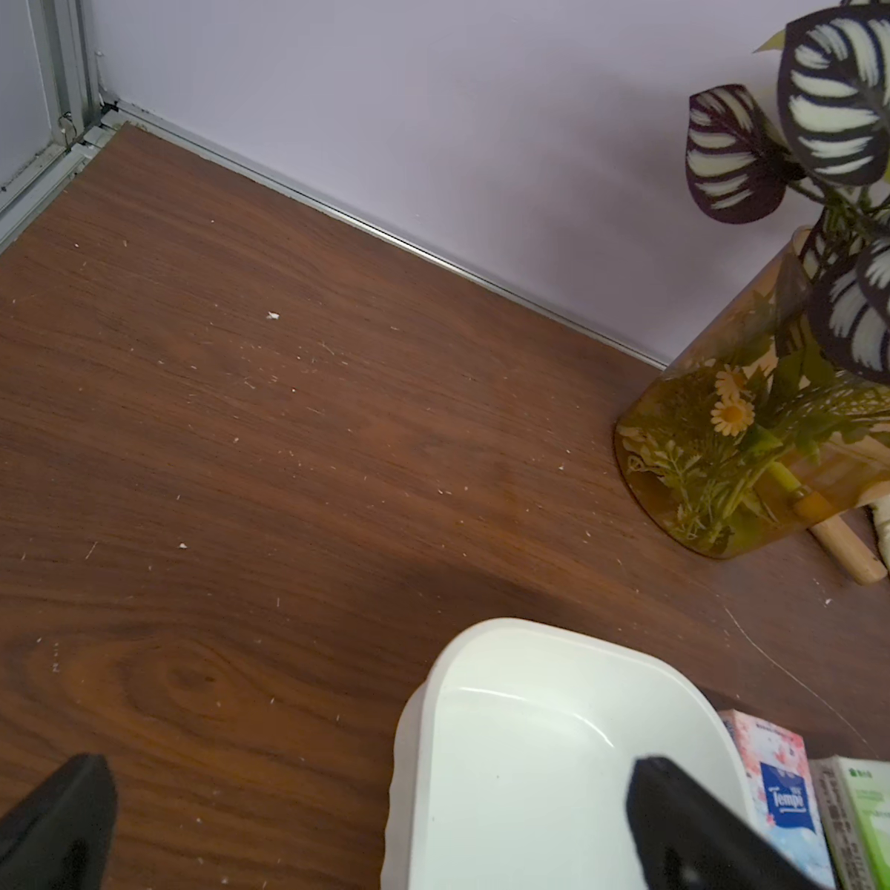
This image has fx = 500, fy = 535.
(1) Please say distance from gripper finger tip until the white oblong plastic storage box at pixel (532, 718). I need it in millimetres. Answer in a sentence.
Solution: The white oblong plastic storage box at pixel (532, 718) sits 207 millimetres from the gripper's fingertips.
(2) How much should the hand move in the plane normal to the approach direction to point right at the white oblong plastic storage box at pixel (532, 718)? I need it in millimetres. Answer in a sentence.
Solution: It's 82 millimetres to the right and 141 millimetres down in the gripper's frame.
